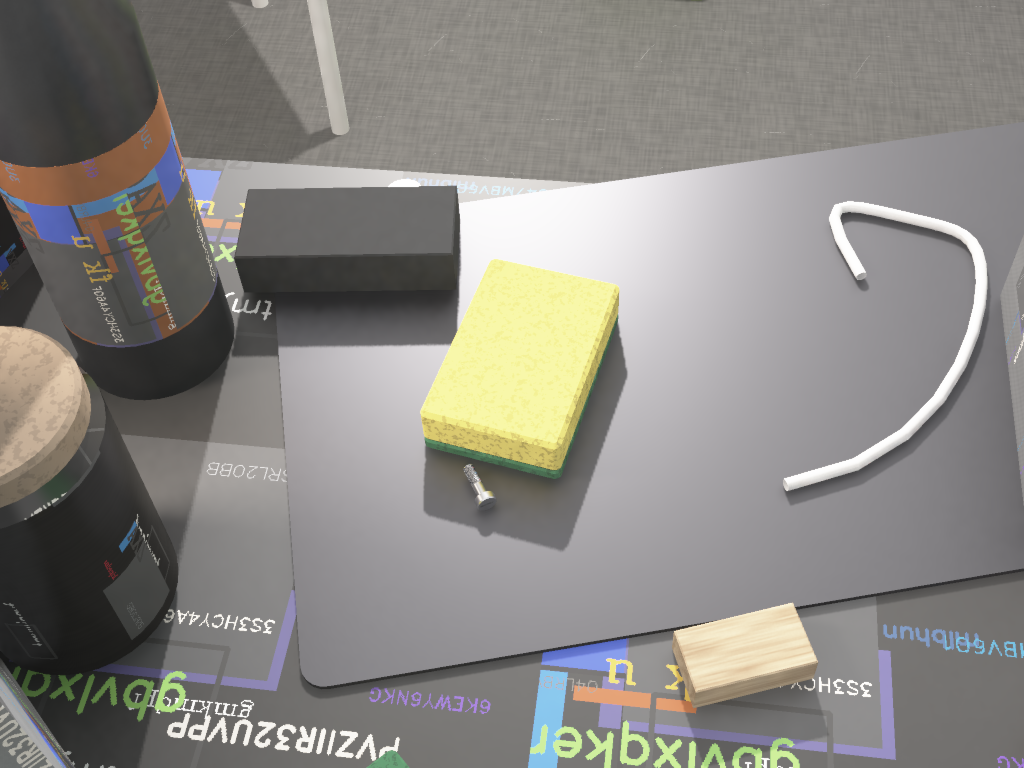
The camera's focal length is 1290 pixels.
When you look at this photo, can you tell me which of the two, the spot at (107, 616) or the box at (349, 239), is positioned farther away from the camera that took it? The box at (349, 239), by depth.
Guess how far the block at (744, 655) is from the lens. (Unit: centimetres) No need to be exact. Looks like 51 cm.
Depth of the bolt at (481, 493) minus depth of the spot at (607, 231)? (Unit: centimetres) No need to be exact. My estimate is -11 cm.
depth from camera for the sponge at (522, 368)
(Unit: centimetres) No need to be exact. The sponge at (522, 368) sits about 59 cm away.
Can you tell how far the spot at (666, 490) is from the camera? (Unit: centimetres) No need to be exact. I'd say 58 cm.
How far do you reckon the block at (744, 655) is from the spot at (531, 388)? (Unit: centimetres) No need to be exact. About 15 cm.
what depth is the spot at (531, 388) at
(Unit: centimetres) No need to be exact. Estimated at 58 cm.
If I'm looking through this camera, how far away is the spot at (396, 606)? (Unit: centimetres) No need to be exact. Estimated at 55 cm.
